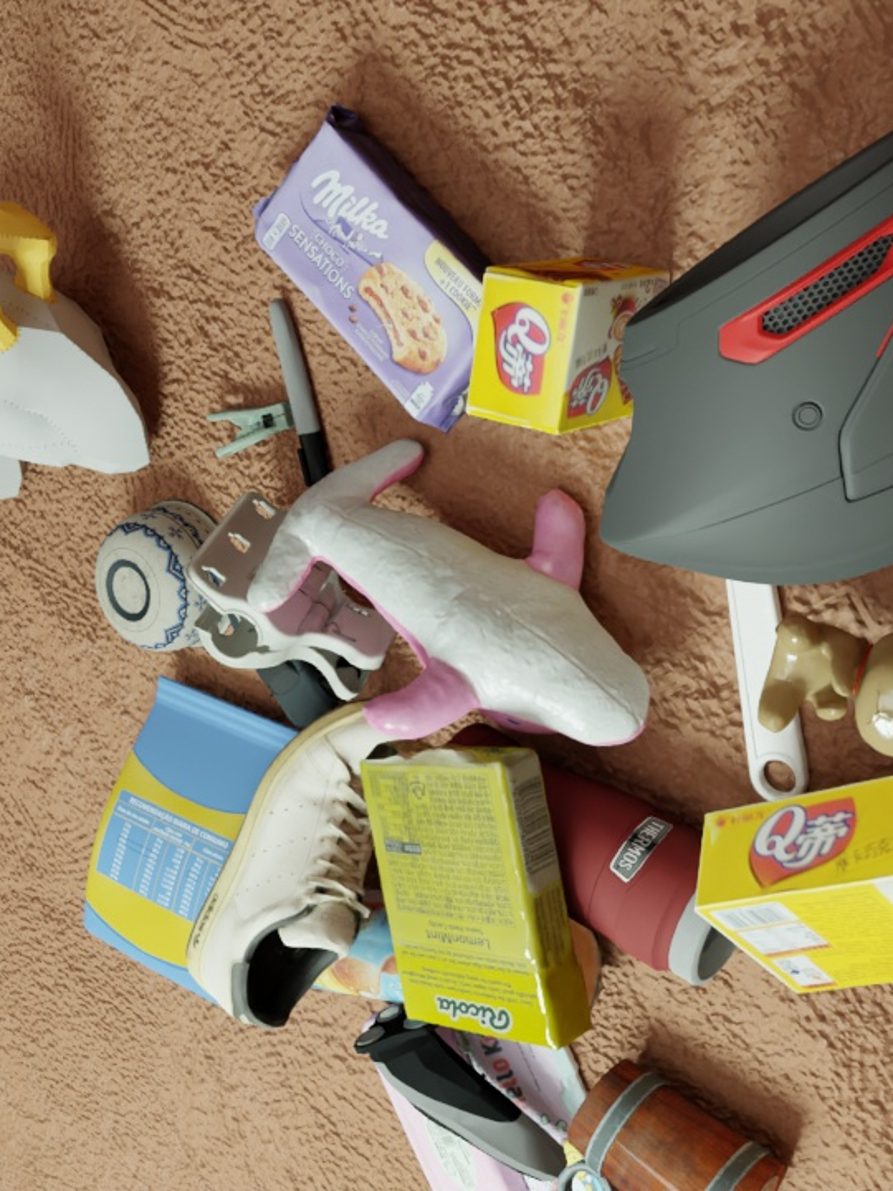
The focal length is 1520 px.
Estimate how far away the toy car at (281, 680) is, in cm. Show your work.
Opposite edges: (233, 614), (309, 724)
Physical size ≈ 9.6 cm
Size in the image = sqrt((309 - 233)^2 + (724 - 614)^2) = 134 px
Depth = focal length * physical size / size in the image = 1520 * 9.6 / 134 = 108.9 cm
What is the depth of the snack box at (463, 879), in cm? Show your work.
Opposite edges: (451, 749), (506, 1040)
Physical size ≈ 17.8 cm
Size in the image = sqrt((506 - 451)^2 + (1040 - 749)^2) = 296 px
Depth = focal length * physical size / size in the image = 1520 * 17.8 / 296 = 91.4 cm
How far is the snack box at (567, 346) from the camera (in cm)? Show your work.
Opposite edges: (482, 281), (669, 279)
Physical size ≈ 10.4 cm
Size in the image = sqrt((669 - 482)^2 + (281 - 279)^2) = 187 px
Depth = focal length * physical size / size in the image = 1520 * 10.4 / 187 = 84.5 cm
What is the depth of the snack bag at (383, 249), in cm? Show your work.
Opposite edges: (265, 196), (461, 417)
Physical size ≈ 18.3 cm
Size in the image = sqrt((461 - 265)^2 + (417 - 196)^2) = 295 px
Depth = focal length * physical size / size in the image = 1520 * 18.3 / 295 = 94.3 cm
